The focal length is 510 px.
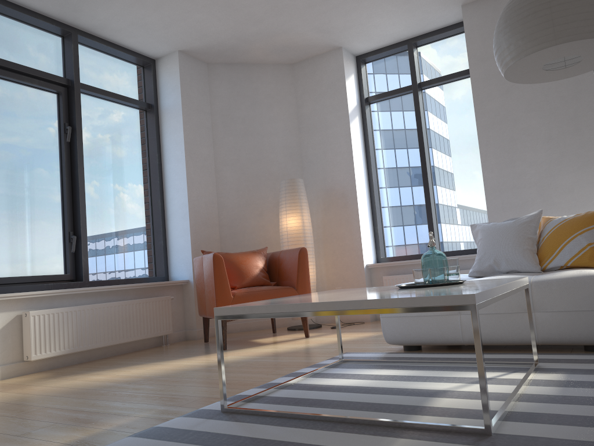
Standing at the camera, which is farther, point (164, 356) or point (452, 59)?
point (452, 59)

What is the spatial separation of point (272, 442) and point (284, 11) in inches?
162

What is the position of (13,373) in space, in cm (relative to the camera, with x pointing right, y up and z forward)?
(-204, -108, 370)

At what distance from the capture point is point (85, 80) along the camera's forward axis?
16.2 ft

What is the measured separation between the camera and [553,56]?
2.41 m

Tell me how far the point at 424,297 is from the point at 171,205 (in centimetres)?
407

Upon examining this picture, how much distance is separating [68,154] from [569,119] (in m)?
4.42

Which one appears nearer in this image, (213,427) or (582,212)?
(213,427)

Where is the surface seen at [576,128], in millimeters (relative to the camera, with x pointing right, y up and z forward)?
(2400, 810, 4420)

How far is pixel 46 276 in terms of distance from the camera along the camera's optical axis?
14.1 ft

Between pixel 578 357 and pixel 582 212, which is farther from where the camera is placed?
pixel 582 212

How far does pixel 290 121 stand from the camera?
5920 mm

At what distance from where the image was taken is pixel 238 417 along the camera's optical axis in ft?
6.71

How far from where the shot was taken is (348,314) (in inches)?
73.0

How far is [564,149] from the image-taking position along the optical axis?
14.6 feet

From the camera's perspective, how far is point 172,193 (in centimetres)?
536

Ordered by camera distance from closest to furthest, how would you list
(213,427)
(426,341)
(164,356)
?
(213,427)
(426,341)
(164,356)

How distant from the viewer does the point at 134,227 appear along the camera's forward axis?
17.1 feet

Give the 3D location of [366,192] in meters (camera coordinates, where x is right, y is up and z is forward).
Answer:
(0.77, 0.34, 5.72)

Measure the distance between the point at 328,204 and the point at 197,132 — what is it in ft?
5.29

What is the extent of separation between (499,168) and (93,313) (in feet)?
12.4

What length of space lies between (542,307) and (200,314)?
293cm

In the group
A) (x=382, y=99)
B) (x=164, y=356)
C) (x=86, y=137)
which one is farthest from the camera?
(x=382, y=99)
